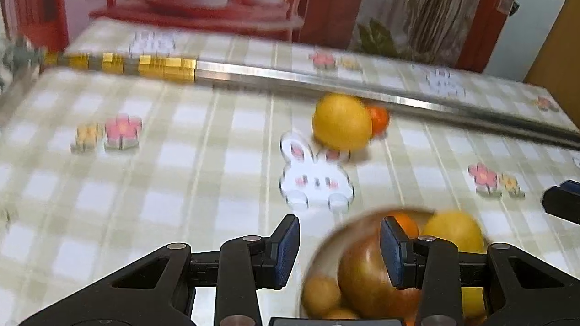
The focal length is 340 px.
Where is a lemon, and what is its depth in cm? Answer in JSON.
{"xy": [342, 120], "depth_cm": 33.4}
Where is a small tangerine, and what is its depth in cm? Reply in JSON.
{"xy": [379, 119], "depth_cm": 38.5}
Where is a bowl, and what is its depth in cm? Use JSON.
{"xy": [320, 255], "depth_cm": 23.8}
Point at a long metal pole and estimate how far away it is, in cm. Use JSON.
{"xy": [390, 95], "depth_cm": 42.0}
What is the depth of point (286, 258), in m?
0.11
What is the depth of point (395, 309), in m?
0.19
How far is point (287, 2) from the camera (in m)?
0.66
